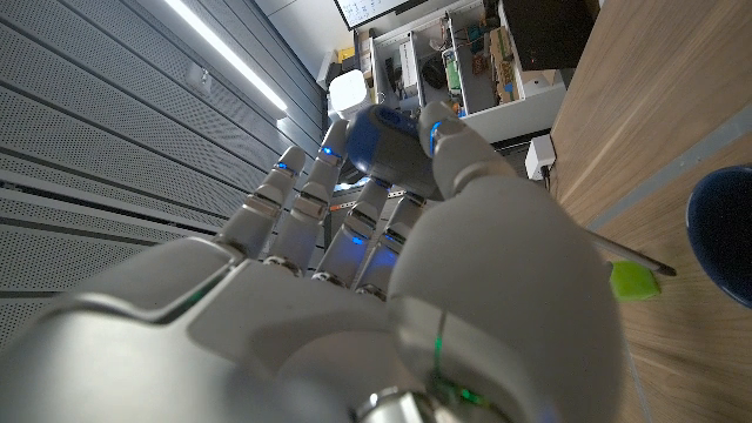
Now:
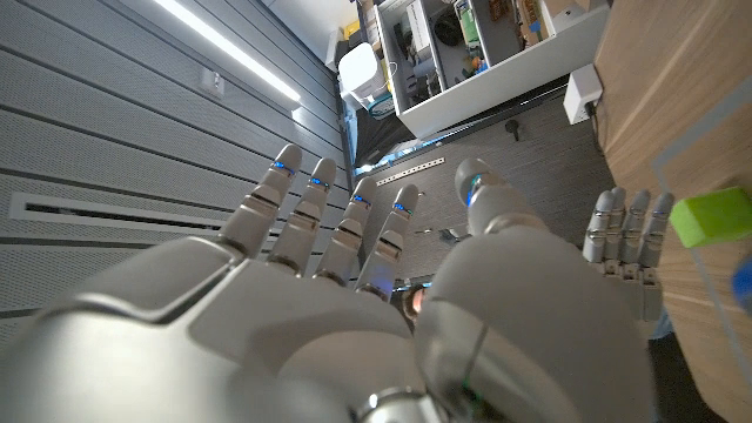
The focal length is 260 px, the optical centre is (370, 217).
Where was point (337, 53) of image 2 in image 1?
[330, 73]
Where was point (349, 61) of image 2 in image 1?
[340, 84]
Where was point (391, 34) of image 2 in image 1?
[383, 67]
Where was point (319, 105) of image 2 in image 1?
[304, 118]
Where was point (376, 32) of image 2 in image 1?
[369, 62]
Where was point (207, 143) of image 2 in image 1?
[184, 138]
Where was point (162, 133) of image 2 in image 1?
[138, 120]
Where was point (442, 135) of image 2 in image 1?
hidden
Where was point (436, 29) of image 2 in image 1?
[424, 71]
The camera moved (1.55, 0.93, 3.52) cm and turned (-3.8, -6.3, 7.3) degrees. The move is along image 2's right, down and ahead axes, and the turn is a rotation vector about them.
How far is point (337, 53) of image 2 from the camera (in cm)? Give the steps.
Match in image 1: (330, 73)
Lens distortion: small, but non-square pixels can throw off triangulation
Depth ≈ 236.5 cm
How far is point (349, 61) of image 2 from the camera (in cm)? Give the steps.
Match in image 1: (340, 84)
Lens distortion: small, but non-square pixels can throw off triangulation
Depth ≈ 200.5 cm
